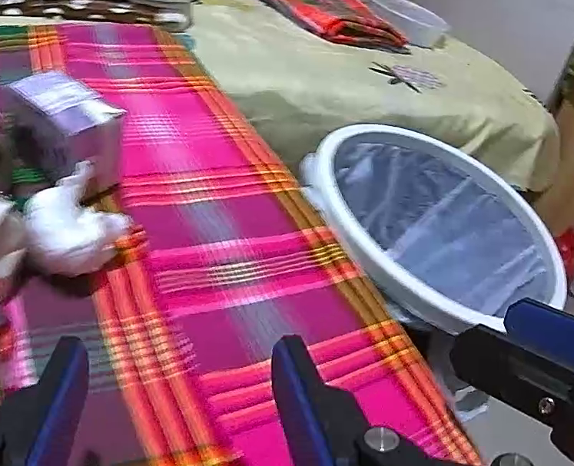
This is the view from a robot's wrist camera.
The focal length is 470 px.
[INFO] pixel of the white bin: <439, 227>
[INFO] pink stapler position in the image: not visible
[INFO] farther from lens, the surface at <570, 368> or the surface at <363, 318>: the surface at <363, 318>
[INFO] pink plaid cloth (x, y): <200, 235>
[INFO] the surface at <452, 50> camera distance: 116.6 centimeters
